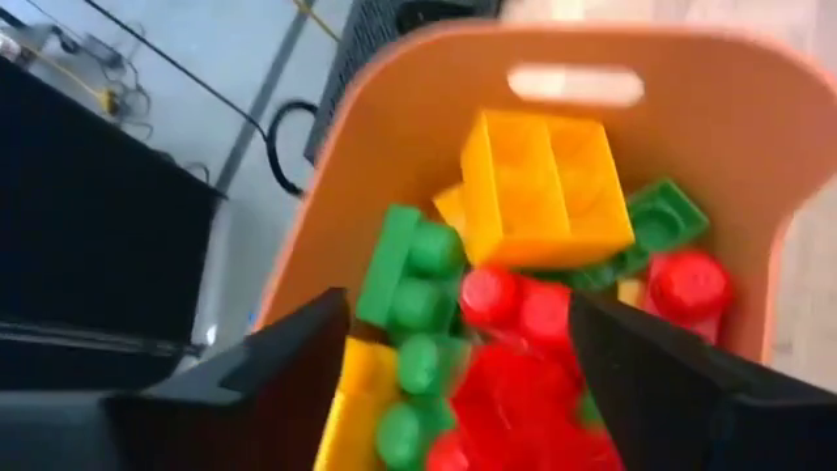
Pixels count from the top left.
In the direction the gripper is pointing, how far off is the yellow block near (544, 211)? A rough figure will do.
84 millimeters
Is the green block near (408, 302) right of the gripper or left of it?
left
how much left or right till im lined up with the yellow block near (544, 211)
A rough figure will do.
right 44 millimeters
From the wrist camera's point of view, how high or low is the yellow block near (544, 211) relative to the gripper's aim? A rough figure will do.
up 3 millimeters
What's the forward offset of the green block near (408, 302) from the fingertips along the tool axis? A rough figure will do.
90 millimeters
